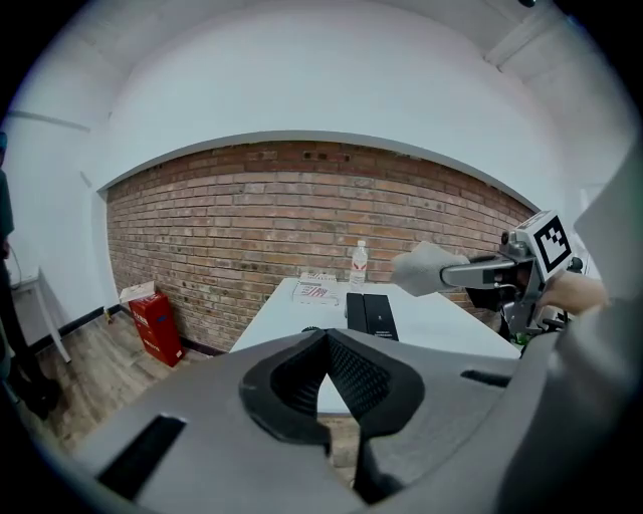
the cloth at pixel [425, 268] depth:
20.5 cm.
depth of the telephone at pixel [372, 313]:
36.0 cm.
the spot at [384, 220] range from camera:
72.4 cm.
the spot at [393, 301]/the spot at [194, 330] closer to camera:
The spot at [393, 301].
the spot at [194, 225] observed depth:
74.5 cm.
